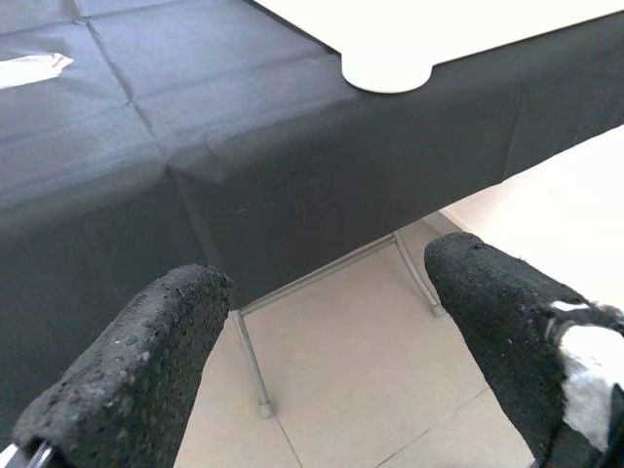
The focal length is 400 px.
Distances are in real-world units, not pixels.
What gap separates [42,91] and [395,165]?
233mm

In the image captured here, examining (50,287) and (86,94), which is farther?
(86,94)

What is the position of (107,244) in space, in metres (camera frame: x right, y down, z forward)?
(-0.101, 0.002, 0.193)

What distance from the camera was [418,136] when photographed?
0.245 m

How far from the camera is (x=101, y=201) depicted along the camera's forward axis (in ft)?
0.609

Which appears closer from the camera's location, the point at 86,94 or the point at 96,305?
the point at 96,305

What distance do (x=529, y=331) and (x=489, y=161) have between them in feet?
0.830

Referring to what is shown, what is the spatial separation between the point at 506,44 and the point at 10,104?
313 millimetres

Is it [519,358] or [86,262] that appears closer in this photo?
[519,358]

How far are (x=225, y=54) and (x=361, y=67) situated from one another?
117 millimetres

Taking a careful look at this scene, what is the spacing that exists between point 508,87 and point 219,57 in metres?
0.198

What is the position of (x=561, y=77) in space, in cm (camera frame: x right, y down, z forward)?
(17.1, -11.3, 27.1)

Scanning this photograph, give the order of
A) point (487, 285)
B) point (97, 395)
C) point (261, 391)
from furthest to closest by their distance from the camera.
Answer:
1. point (261, 391)
2. point (487, 285)
3. point (97, 395)

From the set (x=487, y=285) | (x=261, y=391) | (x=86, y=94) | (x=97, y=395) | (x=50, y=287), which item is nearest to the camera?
(x=97, y=395)

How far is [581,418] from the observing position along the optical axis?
5.7 centimetres

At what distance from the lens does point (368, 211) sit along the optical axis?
0.260 metres

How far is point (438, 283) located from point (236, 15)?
0.335 meters

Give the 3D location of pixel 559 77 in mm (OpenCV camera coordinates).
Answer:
(169, -112, 270)

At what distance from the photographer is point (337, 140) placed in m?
0.222

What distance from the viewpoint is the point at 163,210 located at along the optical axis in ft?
0.651

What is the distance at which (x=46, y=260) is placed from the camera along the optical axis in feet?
0.599

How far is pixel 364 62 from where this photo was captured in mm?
219

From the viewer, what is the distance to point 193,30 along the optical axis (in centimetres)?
32.1
